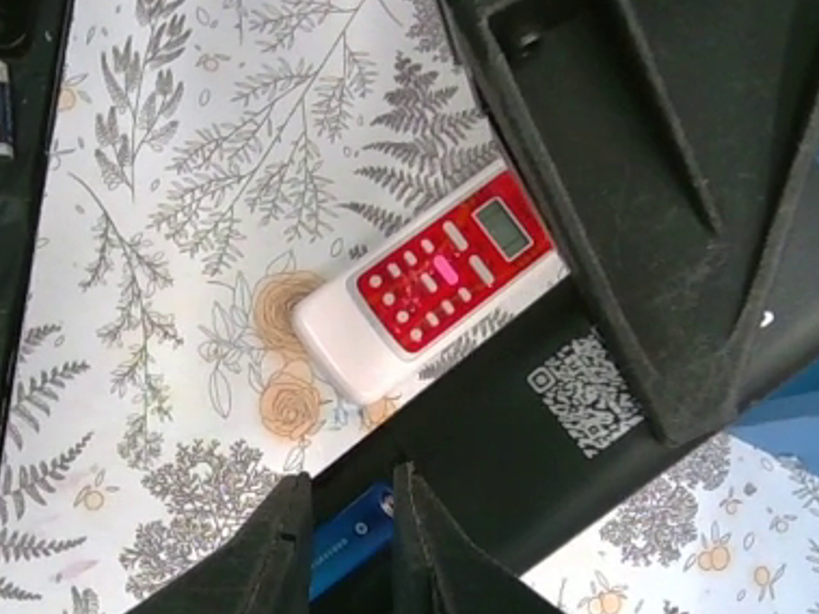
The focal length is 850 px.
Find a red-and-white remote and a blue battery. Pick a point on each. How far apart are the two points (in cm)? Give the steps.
Red-and-white remote: pixel (385, 318), depth ≈ 36.4 cm
Blue battery: pixel (361, 530), depth ≈ 16.4 cm
Difference across the image ≈ 5.7 cm
Depth difference = 36.4 - 16.4 = 20.0 cm
Straight-line distance = √(difference across the image² + depth difference²) = √(5.7² + 20.0²) = 20.8 cm
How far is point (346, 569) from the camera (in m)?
0.164
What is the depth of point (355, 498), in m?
0.165
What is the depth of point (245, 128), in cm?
38.2
